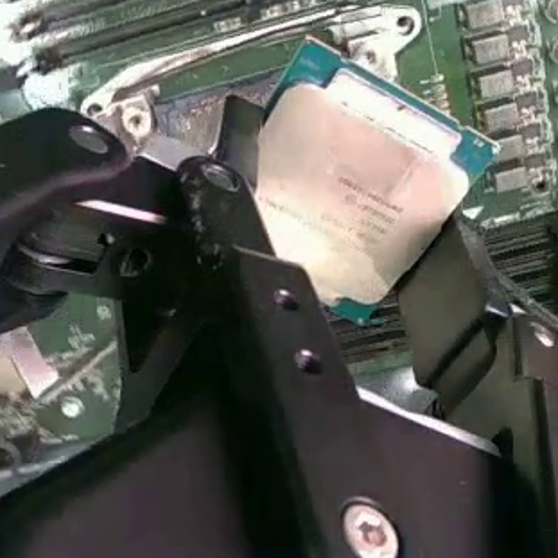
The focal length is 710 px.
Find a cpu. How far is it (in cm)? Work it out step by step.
Pixel: (352, 183)
Edges: (260, 133), (435, 236)
Apparent span = √((435 − 260)² + (236 − 133)²) = 203 px
Physical span ≈ 4.1 cm
Depth = focal length × physical span / apparent span = 710 × 4.1 / 203 = 14.3 cm
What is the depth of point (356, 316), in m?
0.17
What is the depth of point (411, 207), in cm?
14.4
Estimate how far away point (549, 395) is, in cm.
10.2
